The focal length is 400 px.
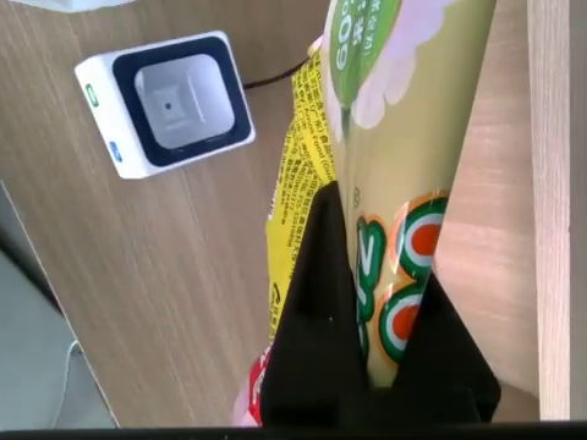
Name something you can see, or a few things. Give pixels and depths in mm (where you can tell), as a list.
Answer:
- yellow packet (296,159)
- scanner (169,104): 329 mm
- green snack packet (415,122)

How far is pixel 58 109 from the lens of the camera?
1.094 ft

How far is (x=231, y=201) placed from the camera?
42.7 cm

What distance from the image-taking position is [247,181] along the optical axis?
43.1cm

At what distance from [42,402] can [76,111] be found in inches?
41.00

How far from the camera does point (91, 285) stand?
371 millimetres

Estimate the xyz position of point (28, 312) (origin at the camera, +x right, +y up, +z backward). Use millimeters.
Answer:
(-651, -228, -1015)

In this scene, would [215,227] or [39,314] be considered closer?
[215,227]

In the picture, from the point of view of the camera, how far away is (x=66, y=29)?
0.327 meters

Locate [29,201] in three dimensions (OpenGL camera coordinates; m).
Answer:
(-0.214, 0.015, -0.334)

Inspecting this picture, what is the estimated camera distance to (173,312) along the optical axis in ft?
1.363

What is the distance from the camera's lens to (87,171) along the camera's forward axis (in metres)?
0.352

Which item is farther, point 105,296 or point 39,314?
point 39,314

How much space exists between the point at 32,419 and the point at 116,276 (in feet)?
3.209

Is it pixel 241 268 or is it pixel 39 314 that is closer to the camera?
pixel 241 268

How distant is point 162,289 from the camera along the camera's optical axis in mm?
406

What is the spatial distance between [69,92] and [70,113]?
17 mm

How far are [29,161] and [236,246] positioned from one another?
200 mm
